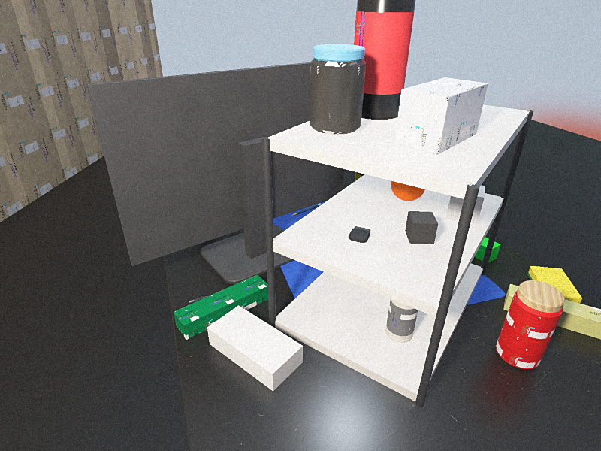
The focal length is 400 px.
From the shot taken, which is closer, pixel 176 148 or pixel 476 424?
pixel 476 424

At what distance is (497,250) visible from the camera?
93.2 cm

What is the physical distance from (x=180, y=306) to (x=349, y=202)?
0.39m

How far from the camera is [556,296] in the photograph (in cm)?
61.1

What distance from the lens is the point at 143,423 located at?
61.42 inches

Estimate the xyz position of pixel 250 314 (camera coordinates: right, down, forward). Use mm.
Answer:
(-90, 160, 713)

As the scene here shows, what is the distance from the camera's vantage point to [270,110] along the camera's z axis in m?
0.81

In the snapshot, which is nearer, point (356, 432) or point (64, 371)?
point (356, 432)

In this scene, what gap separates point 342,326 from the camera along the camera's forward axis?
720 millimetres

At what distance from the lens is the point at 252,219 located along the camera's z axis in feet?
2.85

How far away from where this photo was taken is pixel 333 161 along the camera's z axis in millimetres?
511

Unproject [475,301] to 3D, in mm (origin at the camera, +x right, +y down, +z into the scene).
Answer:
(356, 156, 808)

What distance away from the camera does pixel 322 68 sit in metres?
0.54

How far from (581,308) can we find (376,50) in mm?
604

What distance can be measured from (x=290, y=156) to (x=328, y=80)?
36.6cm

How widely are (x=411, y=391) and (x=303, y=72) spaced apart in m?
0.63
